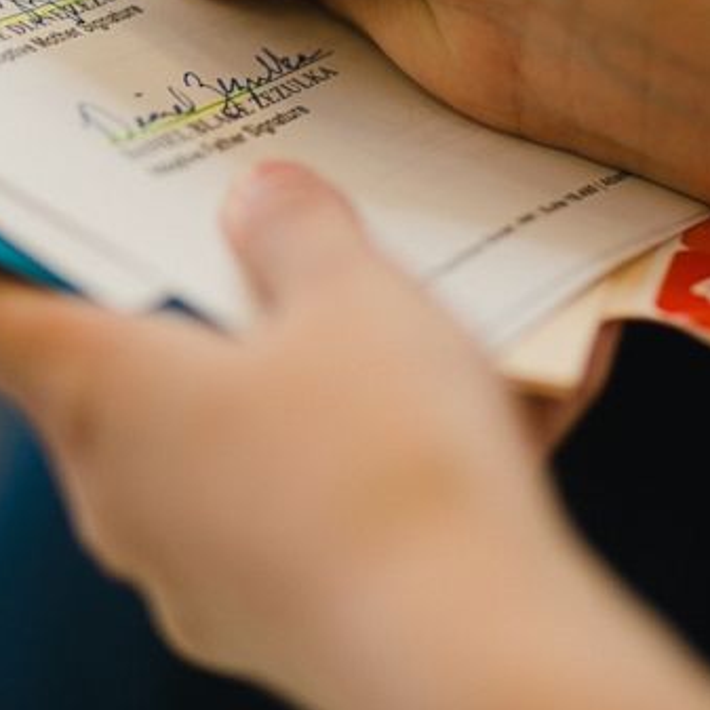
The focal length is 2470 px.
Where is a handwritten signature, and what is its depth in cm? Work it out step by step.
Location: (199, 95)
Edges: (87, 127), (333, 53)
Apparent size = √((333 - 87)² + (127 - 53)²) = 257 px
Actual size ≈ 4.2 cm
Distance = focal length · actual size / apparent size = 2470 · 4.2 / 257 = 40.4 cm
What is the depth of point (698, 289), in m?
0.39
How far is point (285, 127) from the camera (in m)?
0.41
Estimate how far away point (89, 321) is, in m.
0.36
